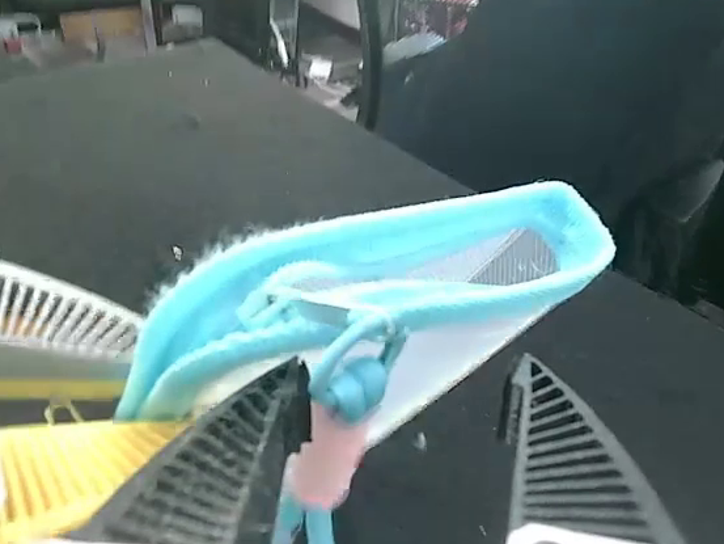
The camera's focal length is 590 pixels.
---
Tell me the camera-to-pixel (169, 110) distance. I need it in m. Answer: around 0.548 m
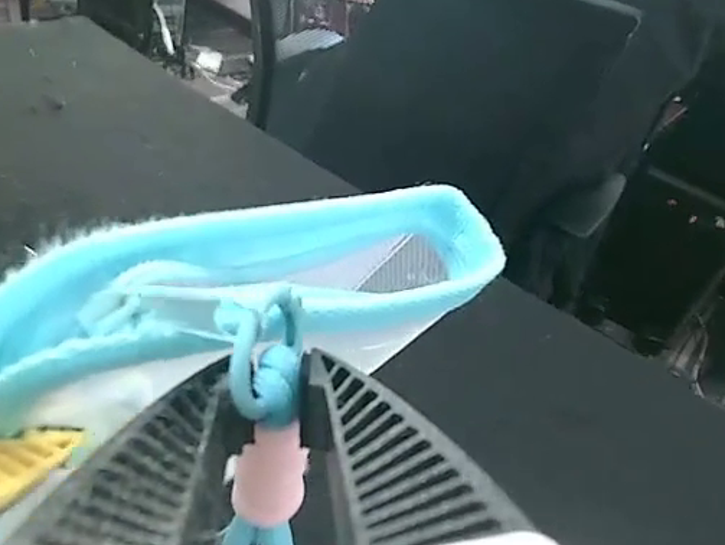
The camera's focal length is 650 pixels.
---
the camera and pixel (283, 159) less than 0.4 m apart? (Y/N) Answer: N
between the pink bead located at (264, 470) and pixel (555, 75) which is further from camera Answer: pixel (555, 75)
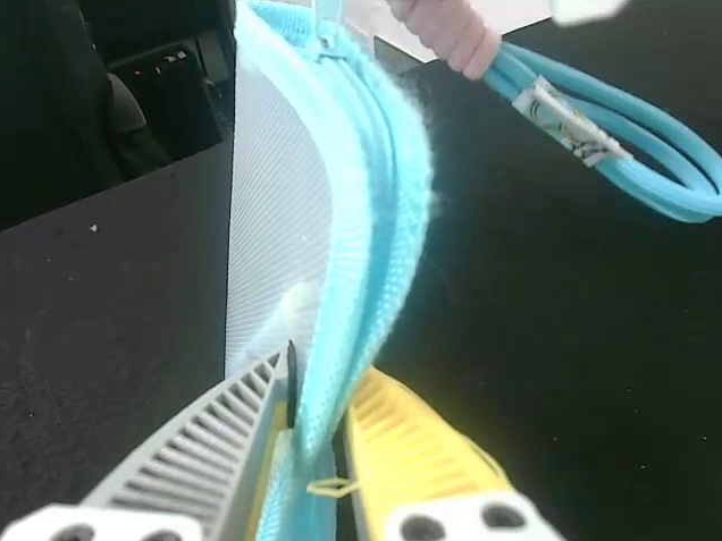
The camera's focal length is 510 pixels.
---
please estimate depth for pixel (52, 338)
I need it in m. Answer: around 0.349 m
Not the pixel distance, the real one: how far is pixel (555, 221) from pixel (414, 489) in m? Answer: around 0.304 m
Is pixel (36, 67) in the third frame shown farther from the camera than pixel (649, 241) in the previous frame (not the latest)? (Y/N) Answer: N
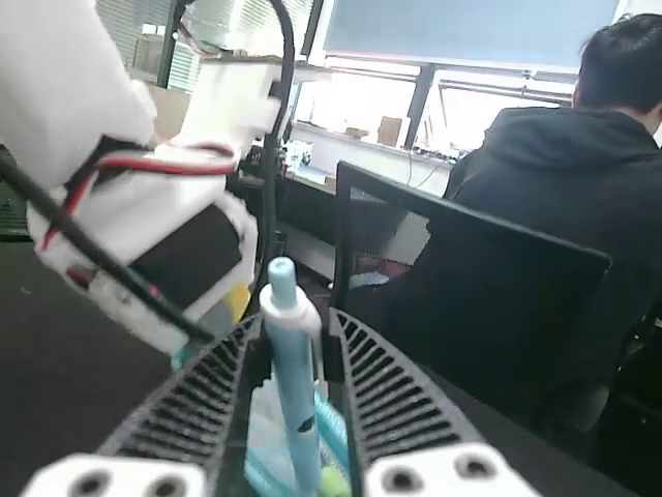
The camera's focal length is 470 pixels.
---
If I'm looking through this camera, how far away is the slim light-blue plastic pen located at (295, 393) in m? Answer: around 0.134 m
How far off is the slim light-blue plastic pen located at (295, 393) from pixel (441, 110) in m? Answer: around 2.536 m
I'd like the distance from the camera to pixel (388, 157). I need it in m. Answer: around 2.682 m
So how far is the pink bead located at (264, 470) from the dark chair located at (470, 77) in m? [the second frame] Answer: around 0.615 m
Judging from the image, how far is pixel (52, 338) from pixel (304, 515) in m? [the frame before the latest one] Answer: around 0.301 m
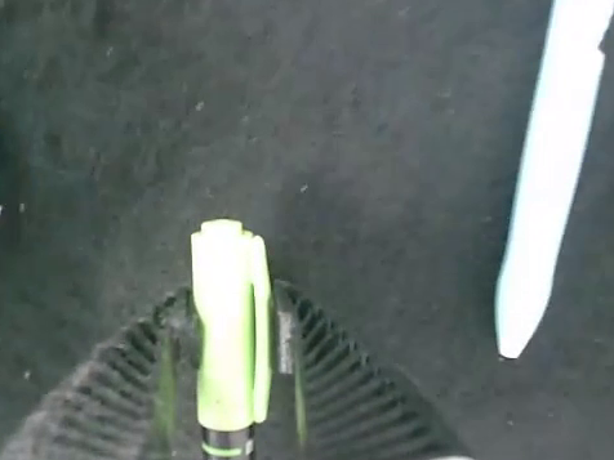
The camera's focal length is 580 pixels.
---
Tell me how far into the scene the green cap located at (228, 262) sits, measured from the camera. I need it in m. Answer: around 0.121 m
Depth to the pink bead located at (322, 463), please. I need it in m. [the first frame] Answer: around 0.140 m
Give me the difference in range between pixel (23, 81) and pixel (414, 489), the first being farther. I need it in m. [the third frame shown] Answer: around 0.478 m
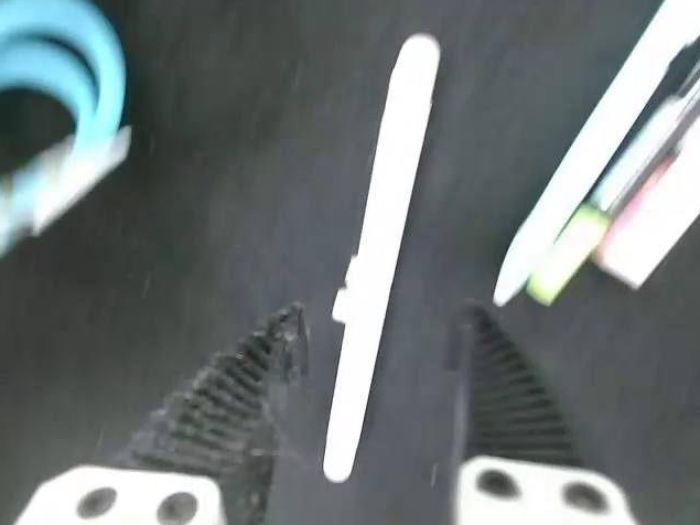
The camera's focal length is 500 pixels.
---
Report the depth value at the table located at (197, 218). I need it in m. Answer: around 0.166 m
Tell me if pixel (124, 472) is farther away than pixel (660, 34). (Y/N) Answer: N
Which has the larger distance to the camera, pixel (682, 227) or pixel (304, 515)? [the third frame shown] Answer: pixel (682, 227)
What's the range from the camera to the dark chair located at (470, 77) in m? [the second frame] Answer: around 0.686 m
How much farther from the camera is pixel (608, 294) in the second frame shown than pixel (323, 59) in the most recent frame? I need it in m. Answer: 1.119 m
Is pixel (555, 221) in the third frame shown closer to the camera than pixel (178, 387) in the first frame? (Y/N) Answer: N
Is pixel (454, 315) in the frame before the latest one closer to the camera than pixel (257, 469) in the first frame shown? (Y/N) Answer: N
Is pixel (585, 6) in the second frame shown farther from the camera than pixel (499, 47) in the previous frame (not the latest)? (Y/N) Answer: Y
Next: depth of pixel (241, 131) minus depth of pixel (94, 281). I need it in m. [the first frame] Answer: around 0.154 m
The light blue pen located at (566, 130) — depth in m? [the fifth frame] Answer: around 0.146 m
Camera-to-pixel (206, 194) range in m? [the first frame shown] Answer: around 0.463 m
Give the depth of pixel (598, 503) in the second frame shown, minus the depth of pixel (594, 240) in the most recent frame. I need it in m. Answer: 0.204 m
